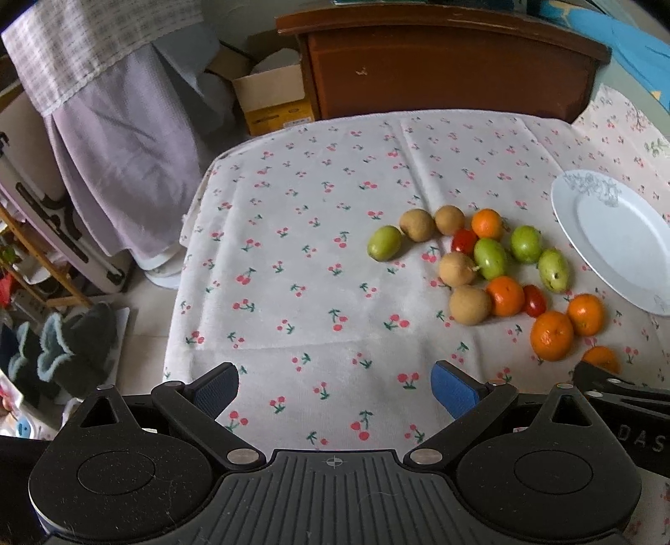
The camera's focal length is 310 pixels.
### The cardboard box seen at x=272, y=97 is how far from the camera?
Looks like 48.1 cm.

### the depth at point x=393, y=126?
The camera is 37.2 cm from point x=393, y=126.

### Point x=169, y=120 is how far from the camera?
Roughly 41.3 cm.

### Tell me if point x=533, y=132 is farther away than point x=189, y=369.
yep

